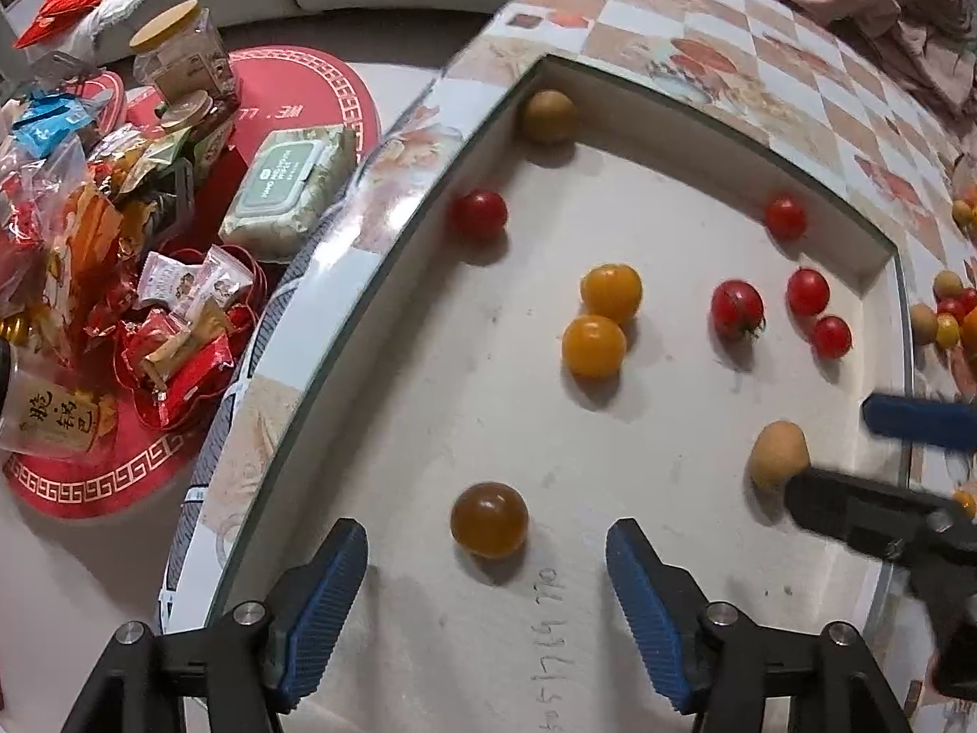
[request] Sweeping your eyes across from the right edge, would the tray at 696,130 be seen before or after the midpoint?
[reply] Before.
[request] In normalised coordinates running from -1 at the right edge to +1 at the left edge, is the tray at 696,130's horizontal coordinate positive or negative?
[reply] Negative.
